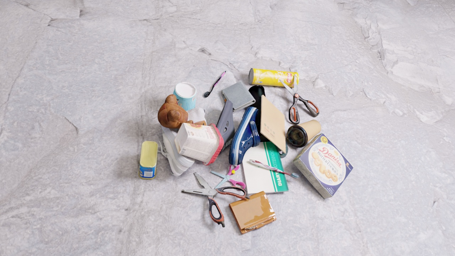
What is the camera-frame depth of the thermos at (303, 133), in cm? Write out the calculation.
Opposite edges: (286, 139), (321, 129)
True size across the line of sight ≈ 14.3 cm
Size in pixels = √((321 - 286)² + (139 - 129)²) = 36 px
Focal length ≈ 330 px
Distance = focal length · true size / size in pixels = 330 · 14.3 / 36 = 131.1 cm
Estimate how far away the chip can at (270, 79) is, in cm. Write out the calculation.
Opposite edges: (248, 75), (299, 80)
True size across the line of sight ≈ 22.3 cm
Size in pixels = √((299 - 248)² + (80 - 75)²) = 51 px
Distance = focal length · true size / size in pixels = 330 · 22.3 / 51 = 144.3 cm
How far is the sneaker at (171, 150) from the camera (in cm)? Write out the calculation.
Opposite edges: (160, 127), (188, 168)
True size across the line of sight ≈ 17.1 cm
Size in pixels = √((188 - 160)² + (168 - 127)²) = 50 px
Distance = focal length · true size / size in pixels = 330 · 17.1 / 50 = 112.9 cm
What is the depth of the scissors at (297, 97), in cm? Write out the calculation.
Opposite edges: (282, 79), (293, 124)
True size across the line of sight ≈ 19.3 cm
Size in pixels = √((293 - 282)² + (124 - 79)²) = 46 px
Distance = focal length · true size / size in pixels = 330 · 19.3 / 46 = 138.5 cm
